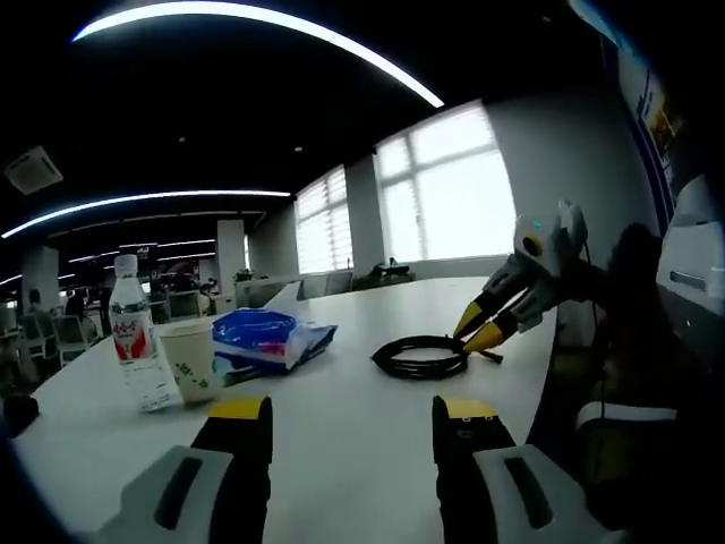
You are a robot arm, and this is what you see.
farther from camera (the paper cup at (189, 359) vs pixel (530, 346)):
Pixel (530, 346).
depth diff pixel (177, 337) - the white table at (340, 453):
2 inches.
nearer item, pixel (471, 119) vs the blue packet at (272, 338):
The blue packet at (272, 338).
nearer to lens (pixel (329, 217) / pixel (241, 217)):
Pixel (329, 217).
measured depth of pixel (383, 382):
10 inches.
